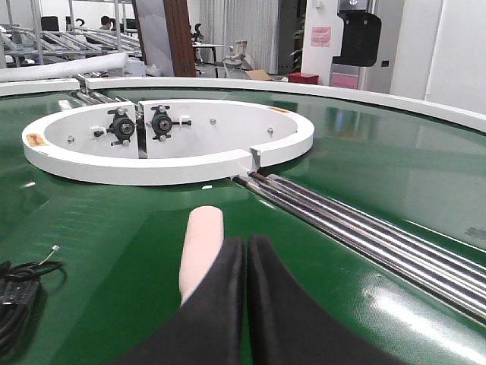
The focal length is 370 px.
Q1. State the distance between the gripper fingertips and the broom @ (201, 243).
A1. approximately 24.6 centimetres

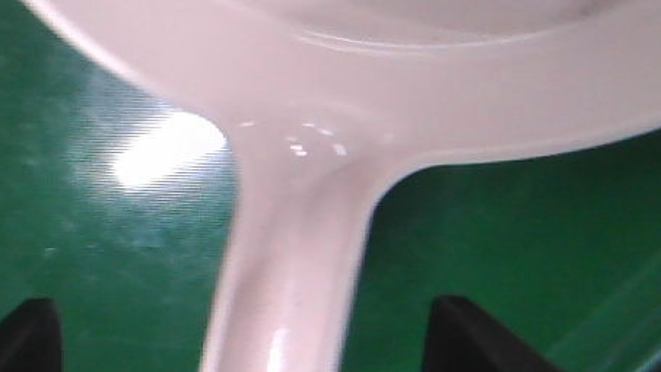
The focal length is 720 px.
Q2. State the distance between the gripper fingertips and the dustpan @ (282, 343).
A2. approximately 3.7 centimetres

